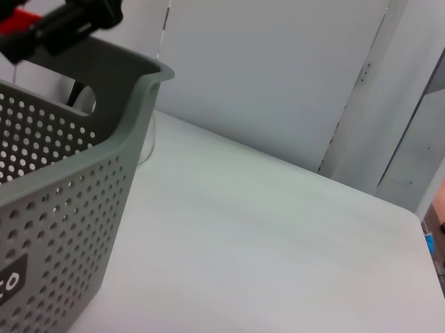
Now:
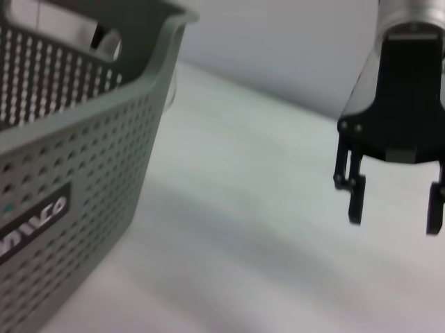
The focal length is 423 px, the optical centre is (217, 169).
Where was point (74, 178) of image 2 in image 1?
[30, 250]
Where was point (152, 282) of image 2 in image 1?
out of view
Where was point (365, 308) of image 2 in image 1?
out of view
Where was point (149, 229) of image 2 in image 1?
[119, 297]
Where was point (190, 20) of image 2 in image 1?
[164, 78]
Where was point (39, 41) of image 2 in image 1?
[11, 97]
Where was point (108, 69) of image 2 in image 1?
[80, 128]
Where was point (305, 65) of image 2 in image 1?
[283, 120]
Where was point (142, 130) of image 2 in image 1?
[112, 192]
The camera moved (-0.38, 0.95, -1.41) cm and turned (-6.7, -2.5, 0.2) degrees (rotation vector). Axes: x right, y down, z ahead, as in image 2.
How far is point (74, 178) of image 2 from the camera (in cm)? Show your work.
In image 1: (30, 250)
Lens distortion: small
Without the rotation = (30, 250) rotated by (6.7, 2.5, -0.2) degrees = (54, 199)
Parallax in y = 199 - 178 = 21 px
Pixels from centre = 199 - 169 = 30 px
Depth = (focal length · move down - pixels from centre · move ahead) / parallax = (423 · 0.95 - 30 · (-1.41)) / 21 = (401.85 - (-42.3)) / 21 = 444.15 / 21 = 21.1 cm
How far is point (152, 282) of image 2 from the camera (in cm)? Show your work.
In image 1: out of view, so can't triangulate
Depth by eye ≈ 32.2 cm
